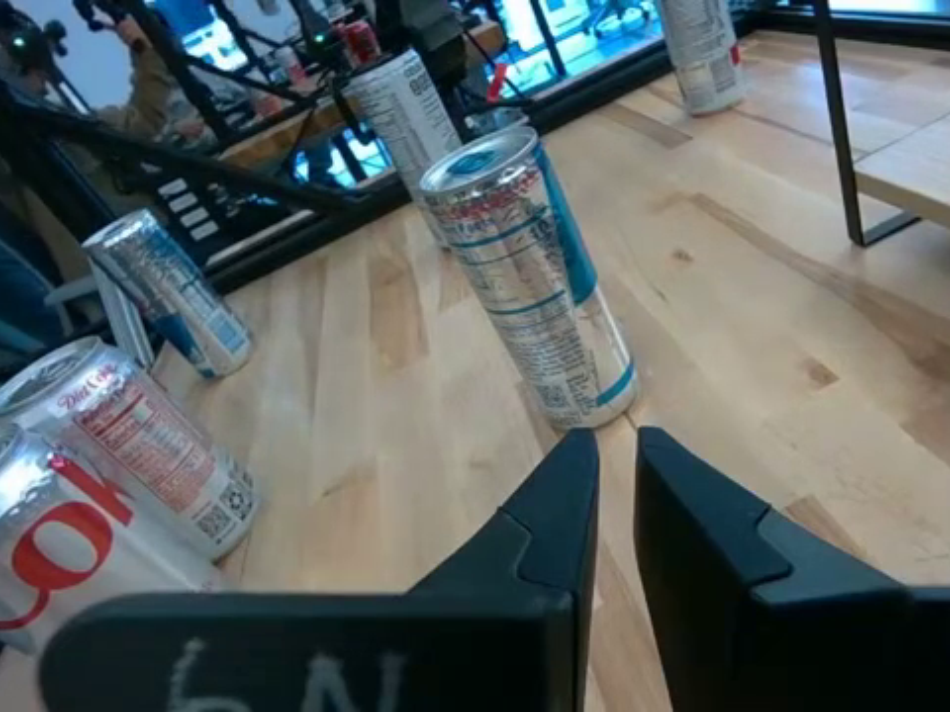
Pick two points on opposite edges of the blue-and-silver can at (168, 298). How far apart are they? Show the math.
True size ≈ 5.2 cm
Edge pixels: (147, 318), (198, 271)
Apparent size = sqrt((198 - 147)^2 + (318 - 271)^2) = 69 px
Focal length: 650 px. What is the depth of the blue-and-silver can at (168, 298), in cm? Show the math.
Distance = focal length * true size / apparent size = 650 * 5.2 / 69 = 49.0 cm
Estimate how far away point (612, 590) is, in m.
0.221
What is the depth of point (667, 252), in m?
0.376
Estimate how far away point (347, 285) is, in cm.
56.4
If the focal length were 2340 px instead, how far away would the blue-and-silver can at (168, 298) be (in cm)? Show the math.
Distance = focal length * true size / apparent size = 2340 * 5.2 / 69 = 176.3 cm
